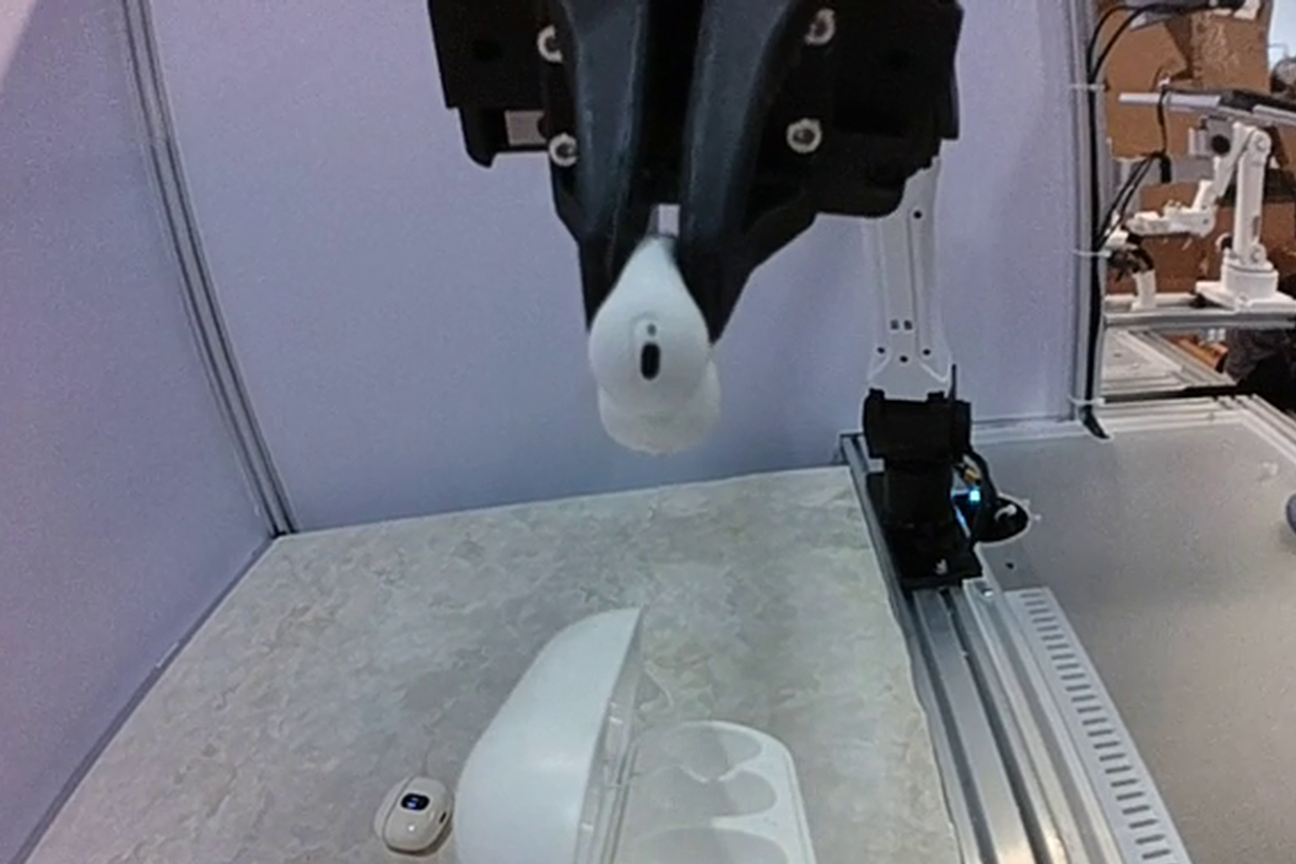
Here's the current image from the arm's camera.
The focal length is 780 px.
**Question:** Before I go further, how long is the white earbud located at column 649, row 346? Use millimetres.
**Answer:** 22 mm

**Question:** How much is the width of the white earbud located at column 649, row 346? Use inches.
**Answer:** 0.5 in

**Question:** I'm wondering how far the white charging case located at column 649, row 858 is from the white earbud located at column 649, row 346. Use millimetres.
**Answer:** 53 mm

